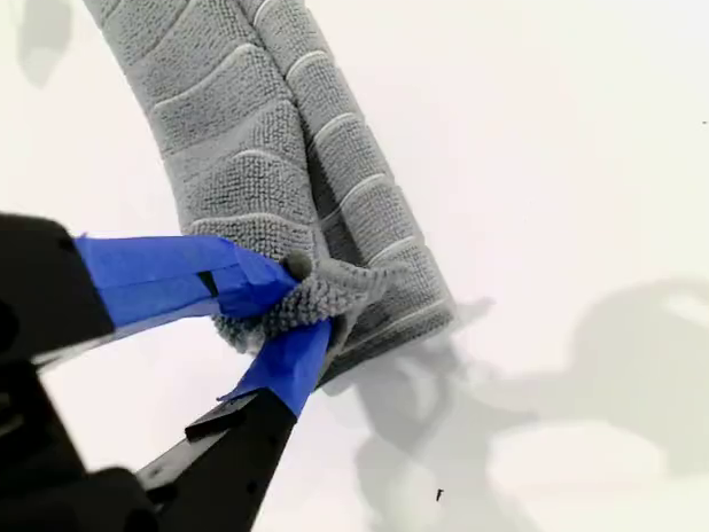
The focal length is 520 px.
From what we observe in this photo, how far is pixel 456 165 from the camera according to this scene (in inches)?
6.72

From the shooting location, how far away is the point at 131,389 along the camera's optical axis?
0.789 ft

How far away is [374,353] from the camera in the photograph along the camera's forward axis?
17.4cm

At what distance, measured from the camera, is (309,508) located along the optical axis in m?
0.20

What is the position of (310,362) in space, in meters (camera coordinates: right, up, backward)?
(-0.011, -0.023, -0.124)

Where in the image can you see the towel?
[254,142]

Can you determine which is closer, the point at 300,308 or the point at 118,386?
the point at 300,308

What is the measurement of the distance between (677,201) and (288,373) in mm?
117

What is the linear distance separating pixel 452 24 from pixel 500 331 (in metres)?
0.10

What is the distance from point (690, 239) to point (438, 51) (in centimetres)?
9.6

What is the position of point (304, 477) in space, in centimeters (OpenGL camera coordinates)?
(-1.9, -8.2, -20.2)

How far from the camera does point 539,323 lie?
16.2 centimetres

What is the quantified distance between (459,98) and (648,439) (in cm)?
11.9

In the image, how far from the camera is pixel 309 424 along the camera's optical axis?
199 millimetres

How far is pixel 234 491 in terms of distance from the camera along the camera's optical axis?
3.50 inches

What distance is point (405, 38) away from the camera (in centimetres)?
17.6

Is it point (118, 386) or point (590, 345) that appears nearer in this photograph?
point (590, 345)

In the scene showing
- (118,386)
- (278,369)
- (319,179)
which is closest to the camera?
(278,369)
